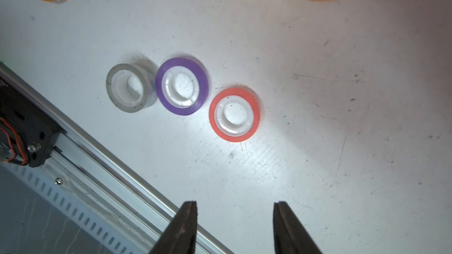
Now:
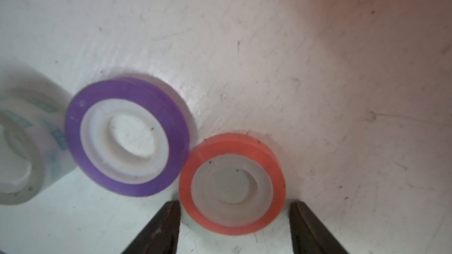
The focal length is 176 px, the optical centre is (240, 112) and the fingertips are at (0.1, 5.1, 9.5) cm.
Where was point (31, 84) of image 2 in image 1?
[141, 61]
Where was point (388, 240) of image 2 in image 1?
[316, 152]
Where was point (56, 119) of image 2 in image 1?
[151, 76]
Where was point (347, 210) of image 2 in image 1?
[290, 131]
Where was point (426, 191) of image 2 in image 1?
[332, 120]
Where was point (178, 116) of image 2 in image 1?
[204, 76]
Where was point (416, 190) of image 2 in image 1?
[326, 119]
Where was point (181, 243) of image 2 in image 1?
[202, 149]
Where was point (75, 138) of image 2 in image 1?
[159, 84]
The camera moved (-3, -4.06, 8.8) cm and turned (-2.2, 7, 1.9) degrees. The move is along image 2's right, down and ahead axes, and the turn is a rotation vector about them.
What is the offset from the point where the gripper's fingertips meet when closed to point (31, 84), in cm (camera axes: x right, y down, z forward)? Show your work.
In image 1: (141, 61)
Lens distortion: small
Without the rotation = (141, 61) rotated by (2.2, -7, -1.9) degrees = (107, 53)
Shift in x = 107 - 31 = 76 px
Pixels from centre = 107 - 240 = -133 px
Depth = (focal length · move right - pixels from centre · move ahead) / shift = (176 · (-3) - (-133) · 8.8) / 76 = (-528 - (-1170.4)) / 76 = 642.4 / 76 = 8.5 cm
Right of the camera = (x - centre x) · depth / focal length = (31 - 240) · 8.5 / 176 = -10.1 cm
Down from the camera = (y - centre y) · depth / focal length = (84 - 112) · 8.5 / 176 = -1.4 cm
Offset = (right, down, depth) - fingertips = (-10.1, -1.4, 8.5) - (0.1, 5.1, 9.5) = (-10.2, -6.5, -1.0) cm
Is that point where the fingertips would close? no
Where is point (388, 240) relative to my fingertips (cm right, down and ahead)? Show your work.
In image 1: (316, 152)
Lens distortion: small
Without the rotation = (316, 152) rotated by (2.2, -7, -1.9) degrees = (292, 141)
Shift in y = 141 - 240 = -99 px
Pixels from centre = 141 - 112 = 29 px
Depth = (focal length · move down - pixels from centre · move ahead) / shift = (176 · (-4.06) - 29 · 8.8) / (-99) = (-714.56 - 255.2) / (-99) = -969.76 / (-99) = 9.8 cm
Right of the camera ≈ 8.3 cm
Down from the camera ≈ 6.7 cm
Offset = (right, down, depth) - fingertips = (8.3, 6.7, 9.8) - (0.1, 5.1, 9.5) = (8.2, 1.6, 0.3) cm
Is that point where the fingertips would close? no
